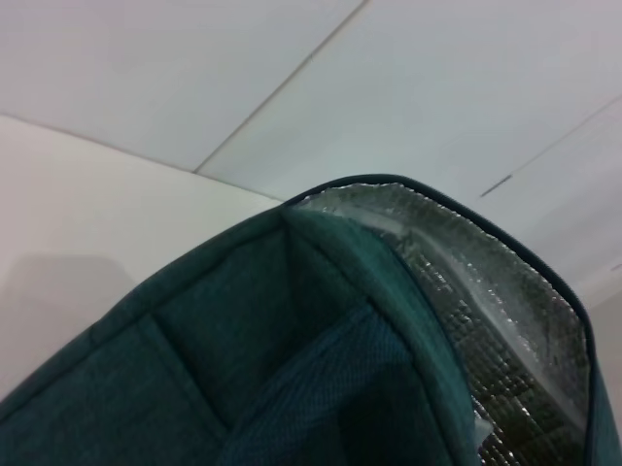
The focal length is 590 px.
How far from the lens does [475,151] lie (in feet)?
2.000

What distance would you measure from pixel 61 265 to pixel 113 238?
46 mm

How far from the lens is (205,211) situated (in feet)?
1.498

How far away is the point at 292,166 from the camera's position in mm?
508

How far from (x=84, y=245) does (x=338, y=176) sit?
268mm

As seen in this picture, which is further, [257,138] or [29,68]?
[257,138]

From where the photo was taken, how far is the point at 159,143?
0.423 meters

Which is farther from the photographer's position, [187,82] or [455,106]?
[455,106]

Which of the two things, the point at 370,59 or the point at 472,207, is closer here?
the point at 370,59

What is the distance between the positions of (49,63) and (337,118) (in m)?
0.220

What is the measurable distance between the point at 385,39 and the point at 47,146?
0.235 meters

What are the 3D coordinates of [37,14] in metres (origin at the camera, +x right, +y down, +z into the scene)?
(-0.136, -0.113, 0.304)

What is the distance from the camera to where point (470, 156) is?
61.4 centimetres

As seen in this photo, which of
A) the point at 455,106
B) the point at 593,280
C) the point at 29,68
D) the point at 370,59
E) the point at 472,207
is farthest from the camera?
the point at 593,280

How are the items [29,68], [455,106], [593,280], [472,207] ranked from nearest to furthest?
[29,68] < [455,106] < [472,207] < [593,280]

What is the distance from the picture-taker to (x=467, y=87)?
0.506m

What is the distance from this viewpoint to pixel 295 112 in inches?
17.65

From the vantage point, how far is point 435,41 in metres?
0.439

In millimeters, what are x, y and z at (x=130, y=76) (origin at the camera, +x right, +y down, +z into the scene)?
(-105, -97, 361)

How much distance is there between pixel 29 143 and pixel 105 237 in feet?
0.236

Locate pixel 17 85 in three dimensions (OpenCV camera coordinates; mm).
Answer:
(-162, -85, 338)

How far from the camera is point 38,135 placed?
368mm
